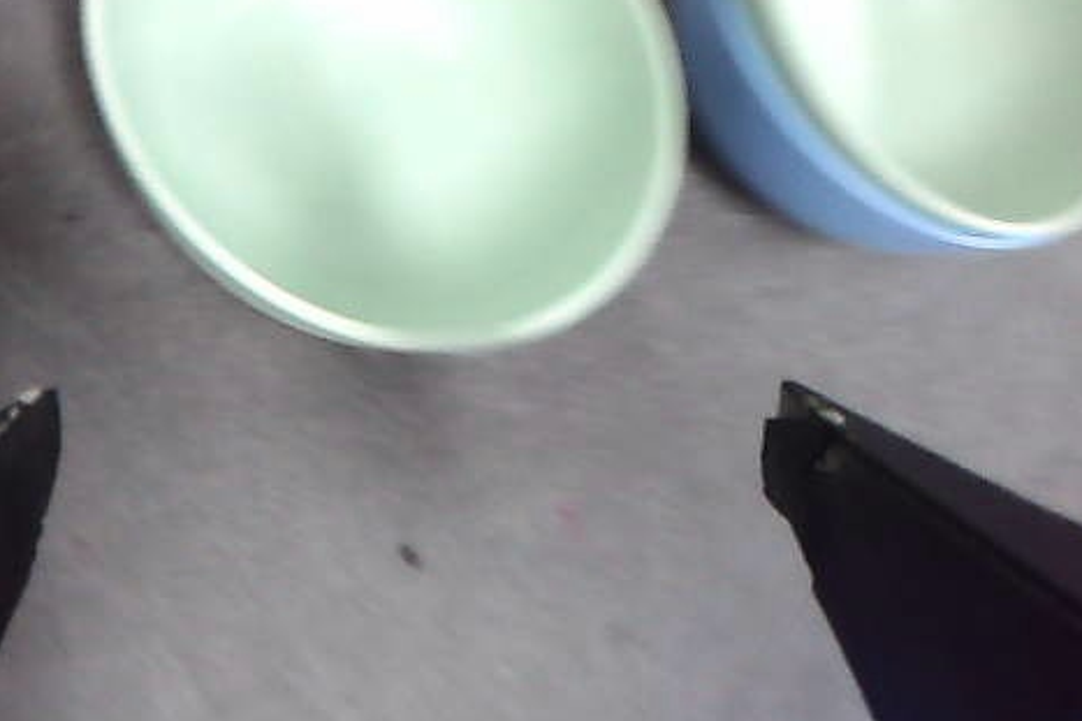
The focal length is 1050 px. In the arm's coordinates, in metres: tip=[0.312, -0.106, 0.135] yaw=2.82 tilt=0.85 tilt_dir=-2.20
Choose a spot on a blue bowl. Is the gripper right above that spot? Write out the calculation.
Blue bowl: pixel (754, 121)
Where the gripper would land: (238, 550)
Gap right in the picture ≈ 0.127 m
Gap up in the picture ≈ 0.113 m
Picture right, in the arm's axes = (cos(yaw), sin(yaw)) = (cos(2.82), sin(2.82)) = (-0.949, 0.316)
Picture up, in the arm's axes = (-sin(yaw), cos(yaw)) = (-0.316, -0.949)
Move = gap right × picture right + gap up × picture up = 0.127 × (-0.949, 0.316) + 0.113 × (-0.316, -0.949) = (-0.156, -0.067) m
Target = tip + move = (0.312, -0.106) + (-0.156, -0.067) = (0.156, -0.173) m
Distance to move = √((-0.156)² + (-0.067)²) = 0.170 m
Lined up (within 0.02 m)? 0.170 ≥ 0.02, so no
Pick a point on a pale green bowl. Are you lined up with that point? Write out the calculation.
Pale green bowl: pixel (383, 59)
Where the gripper would land: (238, 550)
Gap right in the picture ≈ 0.030 m
Gap up in the picture ≈ 0.132 m
Picture right, in the arm's axes = (cos(yaw), sin(yaw)) = (cos(2.82), sin(2.82)) = (-0.949, 0.316)
Picture up, in the arm's axes = (-sin(yaw), cos(yaw)) = (-0.316, -0.949)
Move = gap right × picture right + gap up × picture up = 0.030 × (-0.949, 0.316) + 0.132 × (-0.316, -0.949) = (-0.070, -0.116) m
Target = tip + move = (0.312, -0.106) + (-0.070, -0.116) = (0.242, -0.222) m
Distance to move = √((-0.070)² + (-0.116)²) = 0.135 m
Lined up (within 0.02 m)? 0.135 ≥ 0.02, so no
